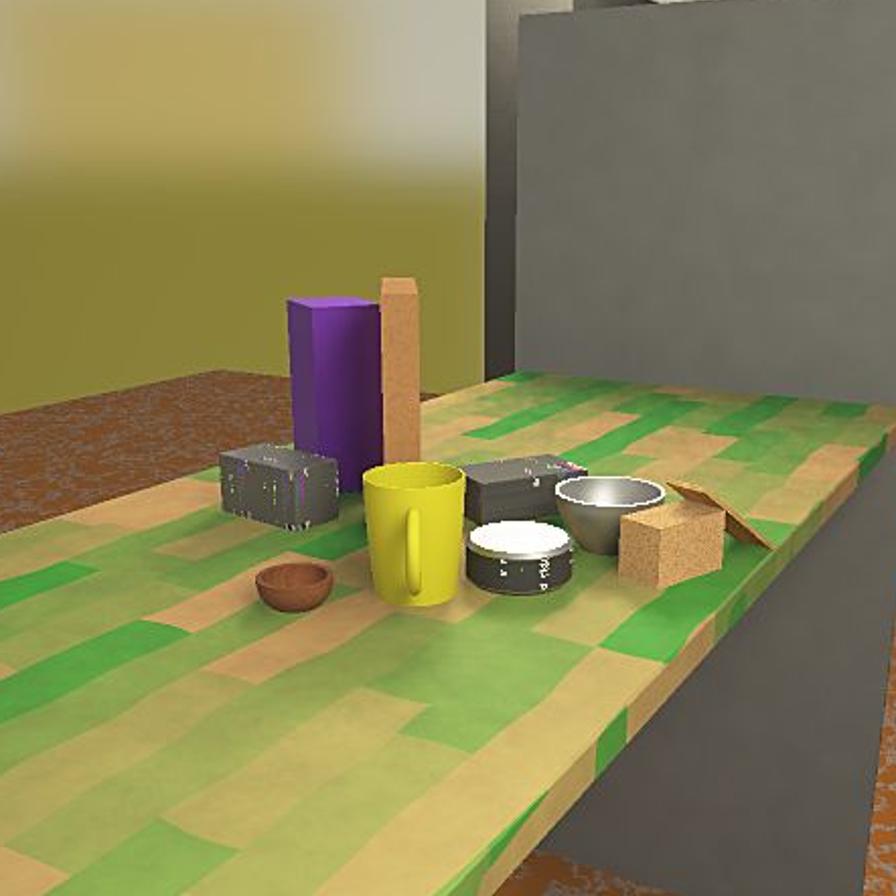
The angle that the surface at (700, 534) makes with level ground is 90°.
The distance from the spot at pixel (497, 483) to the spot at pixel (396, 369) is 153 mm.
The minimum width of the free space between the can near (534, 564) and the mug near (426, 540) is 8 mm.
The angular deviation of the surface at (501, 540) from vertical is 89°.
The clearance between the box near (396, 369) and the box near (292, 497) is 44 mm.
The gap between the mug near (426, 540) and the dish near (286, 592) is 29 mm.
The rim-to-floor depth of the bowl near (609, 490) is 45 mm.
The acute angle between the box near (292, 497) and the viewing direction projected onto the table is 50°.
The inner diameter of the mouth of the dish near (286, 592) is 49 mm.
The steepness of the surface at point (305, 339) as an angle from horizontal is 90°.
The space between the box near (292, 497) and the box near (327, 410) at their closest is 39 mm.
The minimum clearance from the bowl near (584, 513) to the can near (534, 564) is 24 mm.
